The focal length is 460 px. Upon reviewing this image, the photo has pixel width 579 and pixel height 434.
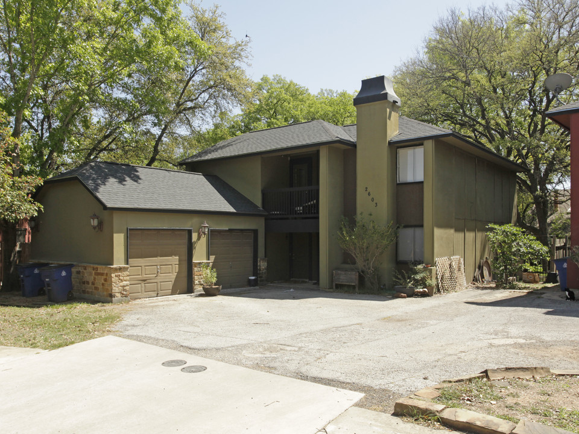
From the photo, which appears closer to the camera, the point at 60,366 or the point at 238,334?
the point at 60,366

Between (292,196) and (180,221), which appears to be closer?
(180,221)

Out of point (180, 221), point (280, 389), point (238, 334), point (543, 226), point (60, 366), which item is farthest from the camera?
point (543, 226)

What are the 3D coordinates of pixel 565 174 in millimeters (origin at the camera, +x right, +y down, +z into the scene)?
(14204, -2190, 23801)

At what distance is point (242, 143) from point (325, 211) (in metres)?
6.03

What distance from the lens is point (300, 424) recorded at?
14.8ft

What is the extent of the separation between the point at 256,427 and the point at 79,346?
15.8ft

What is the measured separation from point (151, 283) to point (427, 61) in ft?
63.2

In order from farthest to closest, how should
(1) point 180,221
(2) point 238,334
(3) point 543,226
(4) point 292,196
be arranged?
(3) point 543,226 > (4) point 292,196 > (1) point 180,221 > (2) point 238,334

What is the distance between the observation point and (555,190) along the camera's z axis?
968 inches

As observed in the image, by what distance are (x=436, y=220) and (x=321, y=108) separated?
20884 millimetres

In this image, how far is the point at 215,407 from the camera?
5.01 meters

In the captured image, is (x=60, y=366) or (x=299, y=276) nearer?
(x=60, y=366)

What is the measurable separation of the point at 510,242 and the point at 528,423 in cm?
1284

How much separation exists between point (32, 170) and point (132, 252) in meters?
6.30

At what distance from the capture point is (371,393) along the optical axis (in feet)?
17.7

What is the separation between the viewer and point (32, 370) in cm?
657

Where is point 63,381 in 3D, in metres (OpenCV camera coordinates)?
(-3.06, 2.22, 6.07)

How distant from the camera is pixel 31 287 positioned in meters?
14.1

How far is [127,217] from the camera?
13.5 metres

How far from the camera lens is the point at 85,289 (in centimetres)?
1358

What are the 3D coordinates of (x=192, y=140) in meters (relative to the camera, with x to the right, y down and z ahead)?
(-5.15, -4.06, 23.95)

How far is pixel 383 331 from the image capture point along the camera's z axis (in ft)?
29.6
